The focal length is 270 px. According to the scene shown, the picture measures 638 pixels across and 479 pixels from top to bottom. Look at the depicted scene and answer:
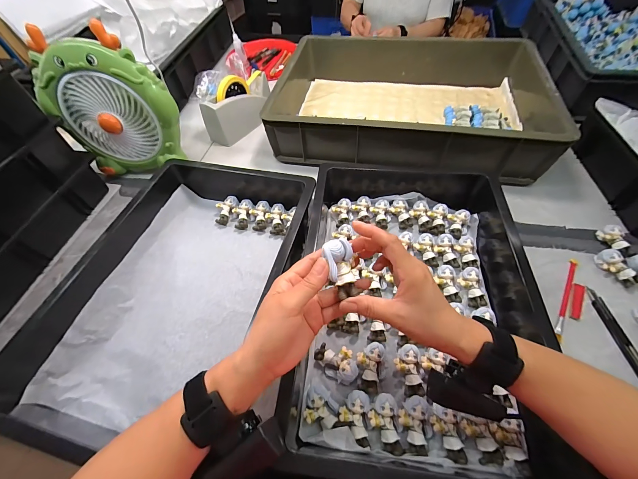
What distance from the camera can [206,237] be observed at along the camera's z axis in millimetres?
523

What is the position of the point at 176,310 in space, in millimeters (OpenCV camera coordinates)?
(-226, 113, 430)

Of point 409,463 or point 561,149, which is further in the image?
point 561,149

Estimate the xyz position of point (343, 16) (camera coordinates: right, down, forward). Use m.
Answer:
(0.094, -0.857, 1.045)

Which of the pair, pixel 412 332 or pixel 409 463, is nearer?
pixel 412 332

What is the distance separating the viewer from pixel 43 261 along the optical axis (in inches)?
20.29

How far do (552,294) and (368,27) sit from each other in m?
0.923

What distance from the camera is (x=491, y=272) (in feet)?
1.498

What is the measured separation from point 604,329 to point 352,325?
366mm

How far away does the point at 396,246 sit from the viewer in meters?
0.265

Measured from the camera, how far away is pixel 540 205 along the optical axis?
1.808 ft

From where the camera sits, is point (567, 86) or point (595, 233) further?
point (567, 86)

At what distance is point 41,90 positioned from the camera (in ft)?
1.625

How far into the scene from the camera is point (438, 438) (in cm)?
33.4

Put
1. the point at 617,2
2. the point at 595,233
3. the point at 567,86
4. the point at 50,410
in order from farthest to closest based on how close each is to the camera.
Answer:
the point at 617,2 → the point at 567,86 → the point at 595,233 → the point at 50,410

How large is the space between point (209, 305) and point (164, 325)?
7.0 cm

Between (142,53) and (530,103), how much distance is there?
1.107m

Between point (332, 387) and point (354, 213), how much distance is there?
30.8cm

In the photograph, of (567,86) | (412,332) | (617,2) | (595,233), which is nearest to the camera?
(412,332)

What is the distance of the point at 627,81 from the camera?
57.0 centimetres

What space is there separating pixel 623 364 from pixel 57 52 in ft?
3.224

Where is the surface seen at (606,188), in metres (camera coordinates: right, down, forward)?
(0.545, -0.096, 0.515)

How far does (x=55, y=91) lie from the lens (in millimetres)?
501
